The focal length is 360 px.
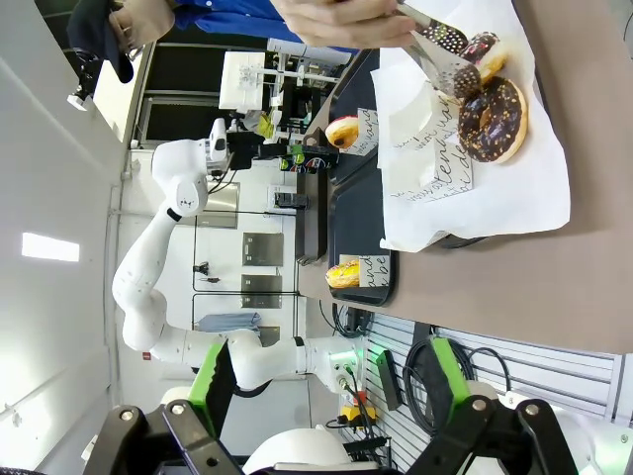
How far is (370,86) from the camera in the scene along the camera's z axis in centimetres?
68.2

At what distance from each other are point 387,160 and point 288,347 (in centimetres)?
72.0

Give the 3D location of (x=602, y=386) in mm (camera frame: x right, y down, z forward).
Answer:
(357, 177, 319)

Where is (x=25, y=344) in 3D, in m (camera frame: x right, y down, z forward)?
(-1.776, 0.610, 1.595)

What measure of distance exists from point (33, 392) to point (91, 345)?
0.89 meters

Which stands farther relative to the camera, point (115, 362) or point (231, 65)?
point (115, 362)

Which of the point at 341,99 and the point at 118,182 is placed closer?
the point at 341,99

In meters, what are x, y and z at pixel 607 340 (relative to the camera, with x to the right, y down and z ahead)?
(0.236, 0.078, 0.215)

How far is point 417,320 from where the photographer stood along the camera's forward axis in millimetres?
502

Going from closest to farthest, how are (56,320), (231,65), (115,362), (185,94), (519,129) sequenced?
1. (519,129)
2. (56,320)
3. (231,65)
4. (115,362)
5. (185,94)

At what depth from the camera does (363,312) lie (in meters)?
1.06

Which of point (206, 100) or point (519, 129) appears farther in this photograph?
point (206, 100)

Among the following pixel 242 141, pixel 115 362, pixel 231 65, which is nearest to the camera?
pixel 242 141

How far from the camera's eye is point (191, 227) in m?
3.26

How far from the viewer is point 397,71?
47.8 cm

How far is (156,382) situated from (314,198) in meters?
2.85

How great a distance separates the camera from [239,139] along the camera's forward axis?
77.0 cm

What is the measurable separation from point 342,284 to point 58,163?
7.841 ft

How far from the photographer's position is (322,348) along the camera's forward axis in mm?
1097

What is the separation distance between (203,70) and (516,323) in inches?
156.78

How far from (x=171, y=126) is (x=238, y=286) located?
1.80 meters

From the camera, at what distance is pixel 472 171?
0.38 m

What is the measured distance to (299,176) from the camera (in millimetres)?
1216
